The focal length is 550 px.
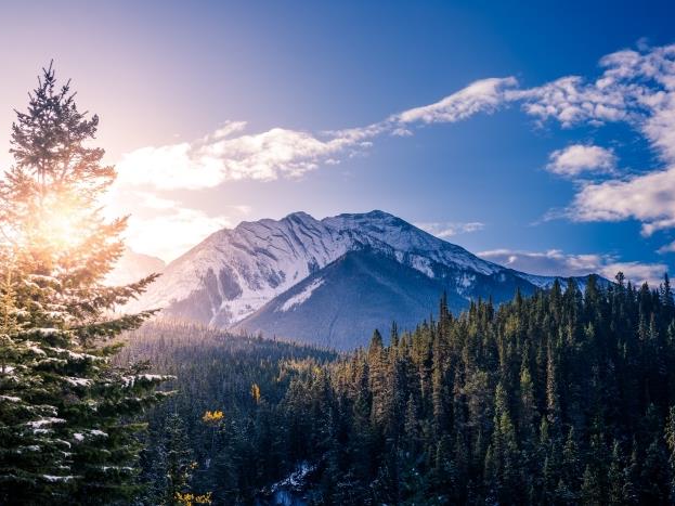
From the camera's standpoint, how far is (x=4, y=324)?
52.7 ft

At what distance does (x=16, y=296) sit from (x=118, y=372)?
14.3 feet

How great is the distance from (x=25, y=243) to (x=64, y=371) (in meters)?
5.72

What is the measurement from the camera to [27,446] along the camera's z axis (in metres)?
13.9

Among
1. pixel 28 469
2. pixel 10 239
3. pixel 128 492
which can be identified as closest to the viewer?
pixel 28 469

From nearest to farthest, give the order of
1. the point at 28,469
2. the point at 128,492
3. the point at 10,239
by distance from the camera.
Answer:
the point at 28,469, the point at 128,492, the point at 10,239

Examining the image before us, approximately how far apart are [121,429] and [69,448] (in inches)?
116

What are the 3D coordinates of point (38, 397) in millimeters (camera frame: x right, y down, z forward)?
(-8986, 4322, 16230)

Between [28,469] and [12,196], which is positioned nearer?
[28,469]

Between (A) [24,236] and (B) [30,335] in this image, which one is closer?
(B) [30,335]

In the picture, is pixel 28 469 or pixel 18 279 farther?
pixel 18 279

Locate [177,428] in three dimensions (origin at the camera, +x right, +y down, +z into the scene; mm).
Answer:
(-15467, 16864, 52263)

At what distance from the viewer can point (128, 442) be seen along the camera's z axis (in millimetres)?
18842

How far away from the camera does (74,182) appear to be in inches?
886

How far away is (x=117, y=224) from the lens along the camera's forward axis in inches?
858

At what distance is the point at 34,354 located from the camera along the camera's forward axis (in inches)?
641

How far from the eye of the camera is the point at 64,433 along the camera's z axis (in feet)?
53.7

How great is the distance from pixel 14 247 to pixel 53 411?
7.11 meters

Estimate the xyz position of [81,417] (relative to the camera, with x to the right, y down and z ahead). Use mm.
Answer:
(-8191, 5264, 17324)

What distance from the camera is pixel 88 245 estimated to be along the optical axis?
69.5 ft

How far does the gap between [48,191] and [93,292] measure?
16.1 feet

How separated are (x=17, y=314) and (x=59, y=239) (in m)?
5.36

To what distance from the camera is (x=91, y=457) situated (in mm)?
17206
